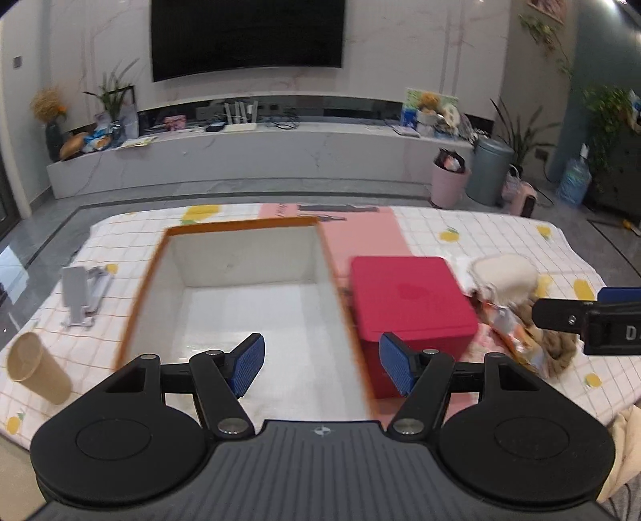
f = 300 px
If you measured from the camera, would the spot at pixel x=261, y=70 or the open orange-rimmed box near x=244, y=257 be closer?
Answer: open orange-rimmed box near x=244, y=257
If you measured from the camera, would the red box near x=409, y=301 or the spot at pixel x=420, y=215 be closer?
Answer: red box near x=409, y=301
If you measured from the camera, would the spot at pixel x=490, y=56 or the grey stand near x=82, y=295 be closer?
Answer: grey stand near x=82, y=295
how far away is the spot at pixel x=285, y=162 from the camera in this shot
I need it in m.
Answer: 1.69
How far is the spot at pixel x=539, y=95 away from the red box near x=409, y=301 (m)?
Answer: 2.48
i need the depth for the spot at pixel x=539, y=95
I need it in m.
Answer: 1.57
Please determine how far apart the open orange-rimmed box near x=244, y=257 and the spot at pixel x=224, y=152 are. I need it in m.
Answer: 1.44
